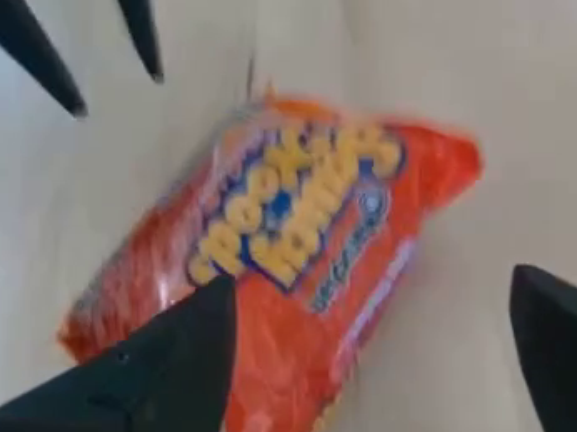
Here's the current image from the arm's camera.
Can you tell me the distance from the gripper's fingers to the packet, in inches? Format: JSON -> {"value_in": 2.9}
